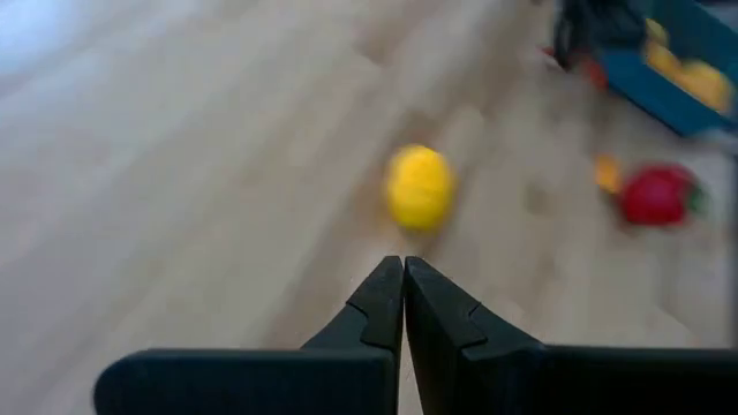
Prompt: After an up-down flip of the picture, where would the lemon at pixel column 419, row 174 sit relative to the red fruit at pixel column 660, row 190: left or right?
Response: left

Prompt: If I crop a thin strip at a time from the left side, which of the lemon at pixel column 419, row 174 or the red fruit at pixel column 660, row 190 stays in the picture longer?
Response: the red fruit

